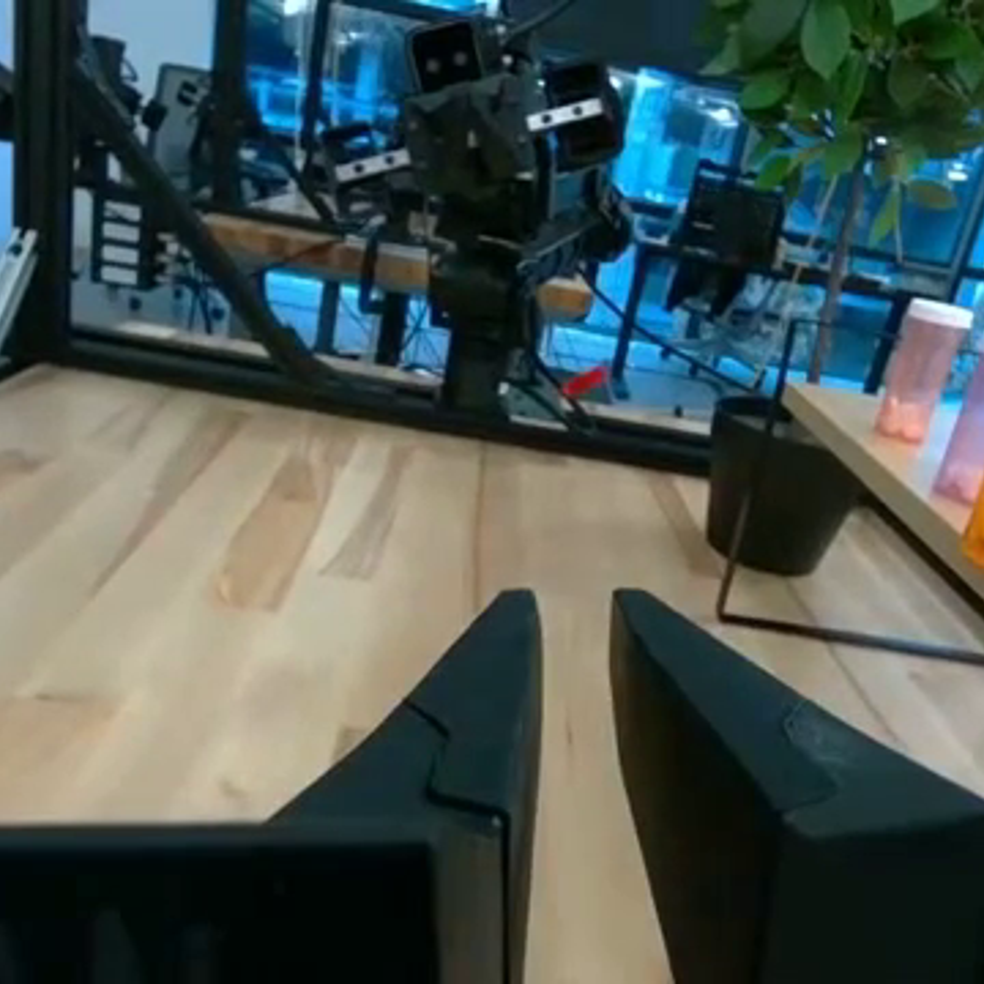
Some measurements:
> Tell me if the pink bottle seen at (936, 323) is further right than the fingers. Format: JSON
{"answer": true}
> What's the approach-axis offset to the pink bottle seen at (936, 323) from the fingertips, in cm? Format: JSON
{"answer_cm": 30.2}
